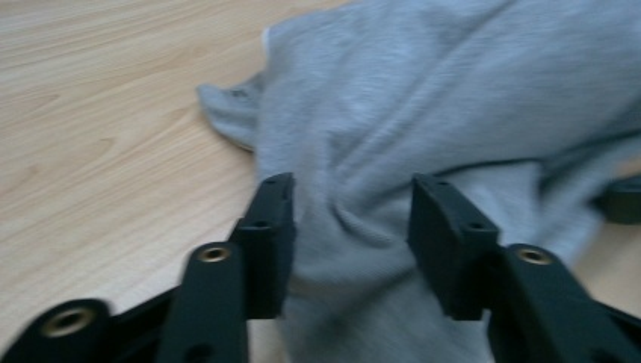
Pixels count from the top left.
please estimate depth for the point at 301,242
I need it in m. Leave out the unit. 0.131
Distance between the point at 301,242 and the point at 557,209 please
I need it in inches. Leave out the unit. 4.1
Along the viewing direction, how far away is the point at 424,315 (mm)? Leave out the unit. 104
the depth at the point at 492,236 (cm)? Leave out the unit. 7.1
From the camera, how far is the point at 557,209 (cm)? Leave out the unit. 13.0
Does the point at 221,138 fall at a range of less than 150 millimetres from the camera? no
